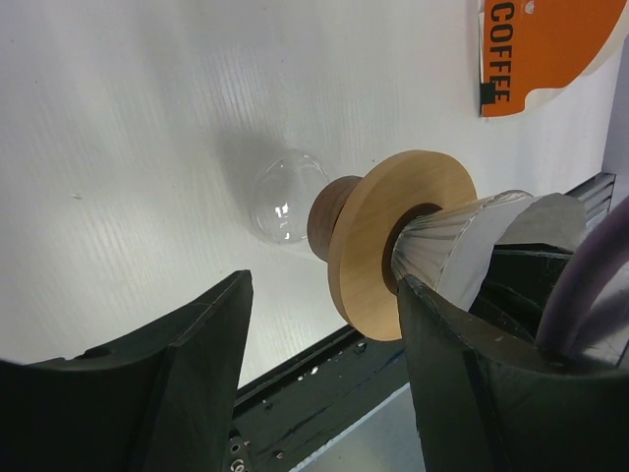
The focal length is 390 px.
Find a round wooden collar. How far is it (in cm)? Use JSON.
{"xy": [414, 179], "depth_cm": 21.0}
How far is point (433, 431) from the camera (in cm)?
9.9
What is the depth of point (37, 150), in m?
0.228
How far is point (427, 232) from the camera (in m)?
0.191
